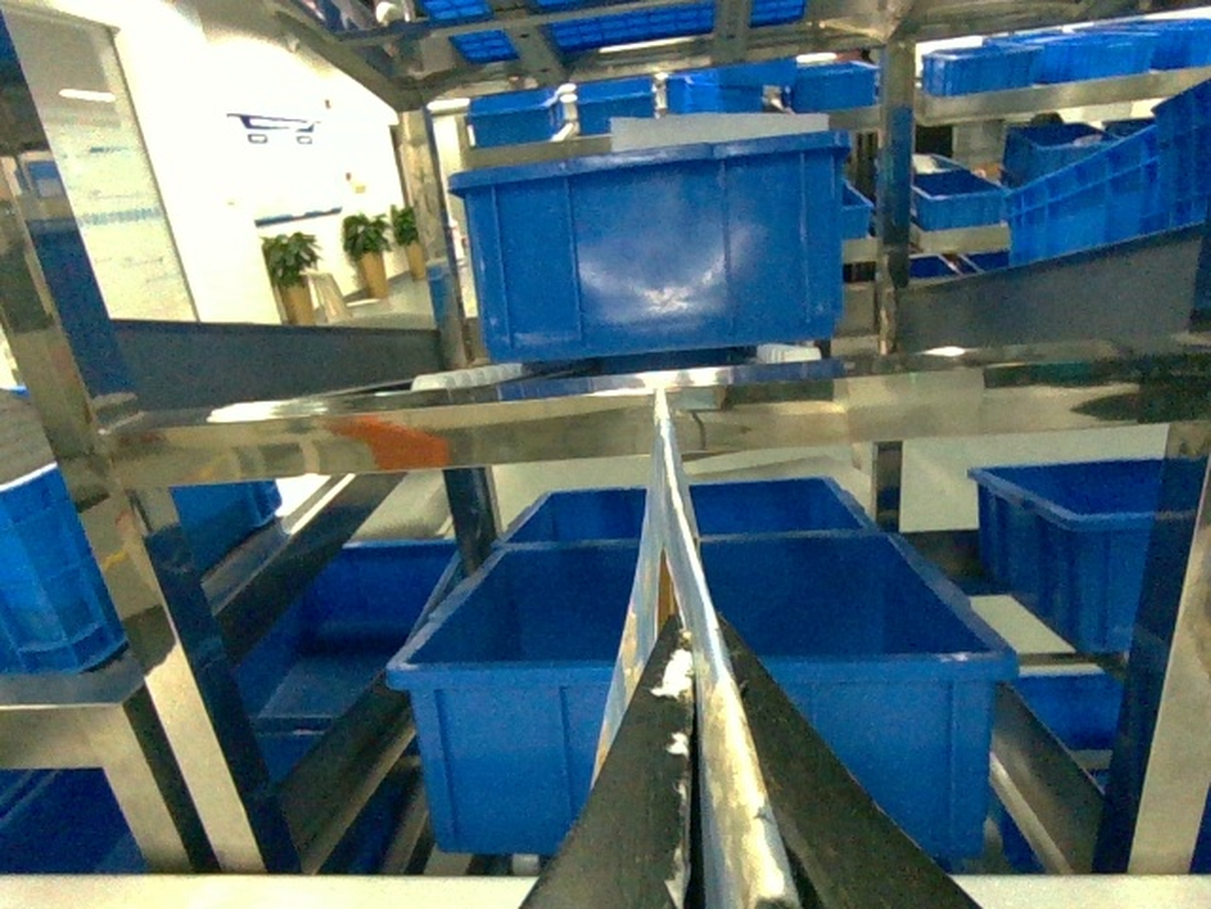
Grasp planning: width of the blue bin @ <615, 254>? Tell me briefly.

Close to 16.9 cm.

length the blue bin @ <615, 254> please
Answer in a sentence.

I'd put the blue bin @ <615, 254> at 32.5 cm.

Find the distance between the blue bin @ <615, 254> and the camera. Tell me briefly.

Looks like 67.5 cm.

